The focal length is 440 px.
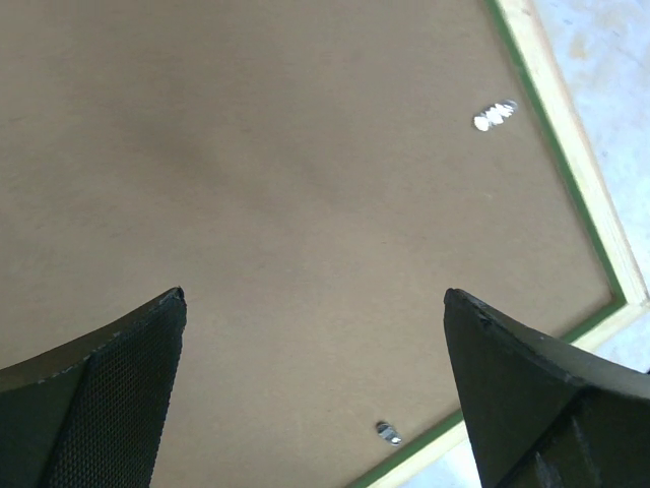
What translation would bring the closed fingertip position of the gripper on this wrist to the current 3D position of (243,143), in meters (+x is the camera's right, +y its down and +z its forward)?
(-0.037, -0.069, 0.067)

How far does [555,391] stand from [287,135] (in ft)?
0.562

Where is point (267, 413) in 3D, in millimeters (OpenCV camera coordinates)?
(-35, 102, 264)

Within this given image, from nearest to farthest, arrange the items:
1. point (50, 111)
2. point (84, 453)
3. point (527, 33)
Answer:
point (84, 453), point (50, 111), point (527, 33)

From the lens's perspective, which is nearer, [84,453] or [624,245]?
[84,453]

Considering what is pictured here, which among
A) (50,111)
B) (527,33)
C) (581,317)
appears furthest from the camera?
(581,317)

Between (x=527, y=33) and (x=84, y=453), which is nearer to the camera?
(x=84, y=453)

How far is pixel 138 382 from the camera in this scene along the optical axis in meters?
0.107

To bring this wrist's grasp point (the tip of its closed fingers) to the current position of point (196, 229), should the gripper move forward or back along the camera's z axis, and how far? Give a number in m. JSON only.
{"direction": "forward", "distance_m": 0.074}

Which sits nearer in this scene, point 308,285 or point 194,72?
point 194,72

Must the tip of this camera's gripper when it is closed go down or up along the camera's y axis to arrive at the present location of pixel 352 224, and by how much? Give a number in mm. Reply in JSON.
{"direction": "up", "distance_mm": 30}

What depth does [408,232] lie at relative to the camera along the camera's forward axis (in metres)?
0.248

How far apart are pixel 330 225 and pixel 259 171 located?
0.156 ft

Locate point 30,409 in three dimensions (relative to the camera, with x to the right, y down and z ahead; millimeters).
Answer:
(-46, 26, 67)

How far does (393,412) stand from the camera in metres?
0.282

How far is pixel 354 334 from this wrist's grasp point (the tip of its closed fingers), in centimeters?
11.8

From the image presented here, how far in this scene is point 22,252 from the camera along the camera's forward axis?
0.686 feet

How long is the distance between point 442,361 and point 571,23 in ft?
0.670

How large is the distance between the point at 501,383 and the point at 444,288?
0.531ft

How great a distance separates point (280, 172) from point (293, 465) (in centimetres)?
18.6

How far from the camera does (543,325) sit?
28.6cm

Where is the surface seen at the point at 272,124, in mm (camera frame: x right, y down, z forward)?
(-26, -59, 216)

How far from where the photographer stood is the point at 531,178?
0.829 ft

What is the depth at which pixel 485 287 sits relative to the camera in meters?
0.269

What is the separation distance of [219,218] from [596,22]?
226mm

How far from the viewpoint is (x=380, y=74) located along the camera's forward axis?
0.720 ft

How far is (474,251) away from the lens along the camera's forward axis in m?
0.260
